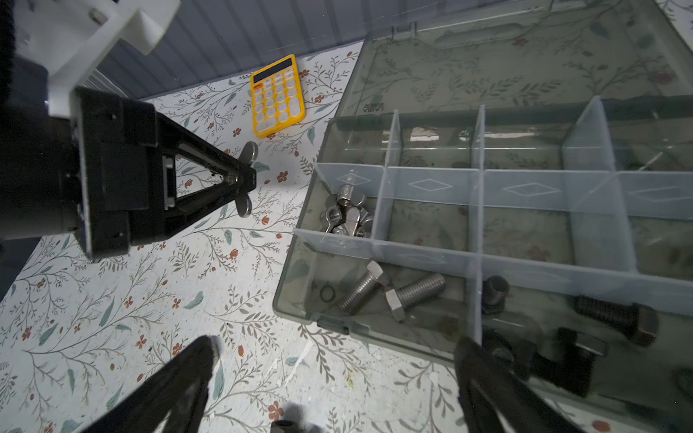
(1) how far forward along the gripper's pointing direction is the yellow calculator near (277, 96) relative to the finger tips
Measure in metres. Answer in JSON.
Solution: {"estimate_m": 0.358}
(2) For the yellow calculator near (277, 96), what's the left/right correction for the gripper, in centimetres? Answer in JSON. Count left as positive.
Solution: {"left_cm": 8.4}
